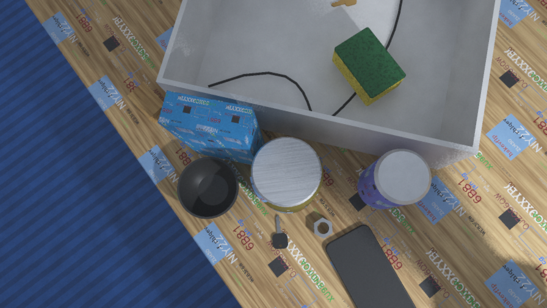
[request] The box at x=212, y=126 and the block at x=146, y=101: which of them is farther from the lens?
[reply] the block
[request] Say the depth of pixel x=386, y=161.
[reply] 16.7 inches
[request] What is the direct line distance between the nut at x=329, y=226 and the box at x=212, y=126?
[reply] 9.3 inches
